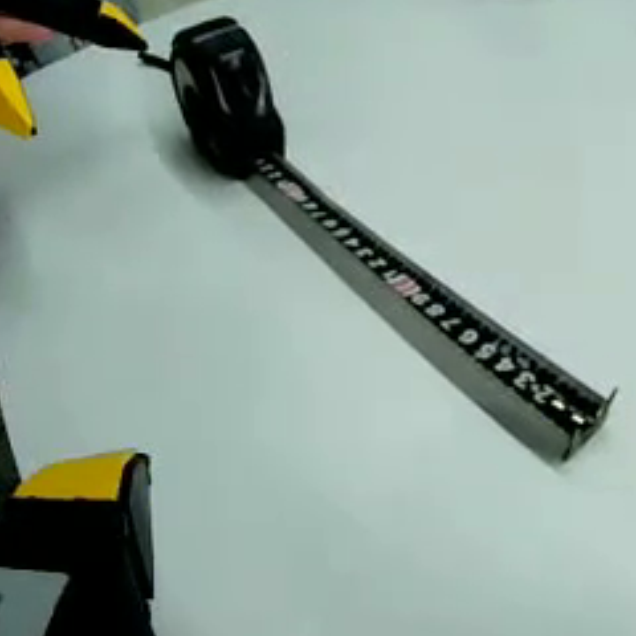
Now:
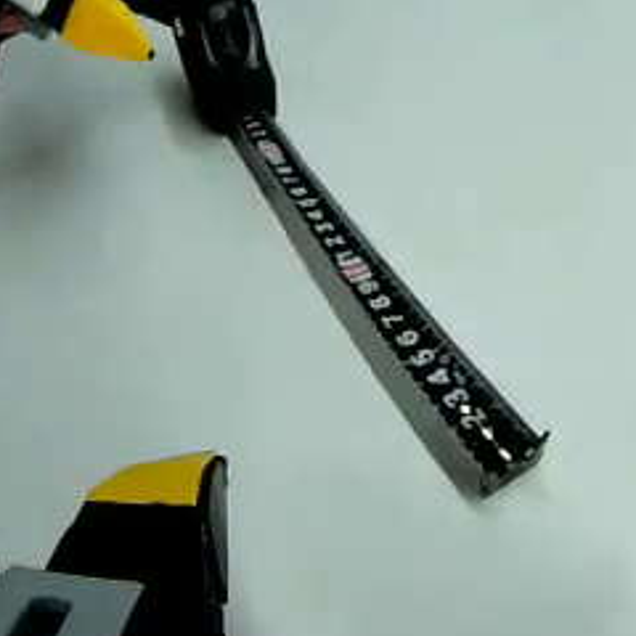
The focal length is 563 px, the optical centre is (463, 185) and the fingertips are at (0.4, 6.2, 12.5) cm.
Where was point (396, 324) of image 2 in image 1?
[455, 326]
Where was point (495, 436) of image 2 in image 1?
[565, 404]
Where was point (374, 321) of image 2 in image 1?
[435, 326]
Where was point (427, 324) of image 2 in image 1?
[483, 323]
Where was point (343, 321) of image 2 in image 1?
[398, 330]
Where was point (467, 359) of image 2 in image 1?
[527, 346]
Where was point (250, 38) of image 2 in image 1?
[259, 85]
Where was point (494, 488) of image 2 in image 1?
[576, 448]
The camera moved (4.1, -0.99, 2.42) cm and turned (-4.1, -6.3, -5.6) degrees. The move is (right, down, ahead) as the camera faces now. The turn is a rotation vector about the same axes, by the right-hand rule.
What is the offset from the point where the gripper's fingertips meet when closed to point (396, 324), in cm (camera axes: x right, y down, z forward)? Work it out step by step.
Match in image 1: (455, 326)
Lens distortion: small
Without the rotation = (455, 326) rotated by (4.1, 6.3, 5.6) degrees = (505, 286)
Shift in x = 505 - 396 = 109 px
Pixels from centre = 505 - 463 = 42 px
Depth = (focal length * move right - pixels from centre * move ahead) / shift = (563 * 4.1 - 42 * 2.42) / 109 = (2308.3 - 101.64) / 109 = 2206.66 / 109 = 20.2 cm
Right of the camera: about -2.5 cm
Down from the camera: about 5.2 cm
From the fingertips = (right, down, depth) - fingertips = (-2.5, 5.2, 20.2) - (0.4, 6.2, 12.5) = (-2.9, -1.0, 7.7) cm
Between the fingers? no
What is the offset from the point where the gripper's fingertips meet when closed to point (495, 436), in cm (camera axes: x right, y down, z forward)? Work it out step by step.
Match in image 1: (565, 404)
Lens distortion: noticeable, but triangulation still works here
Without the rotation = (565, 404) rotated by (4.1, 6.3, 5.6) degrees = (607, 375)
Shift in x = 607 - 495 = 112 px
Pixels from centre = 607 - 463 = 144 px
Depth = (focal length * move right - pixels from centre * move ahead) / shift = (563 * 4.1 - 144 * 2.42) / 112 = (2308.3 - 348.48) / 112 = 1959.82 / 112 = 17.5 cm
Right of the camera: about 1.1 cm
Down from the camera: about 8.4 cm
From the fingertips = (right, down, depth) - fingertips = (1.1, 8.4, 17.5) - (0.4, 6.2, 12.5) = (0.7, 2.2, 5.0) cm
Between the fingers? no
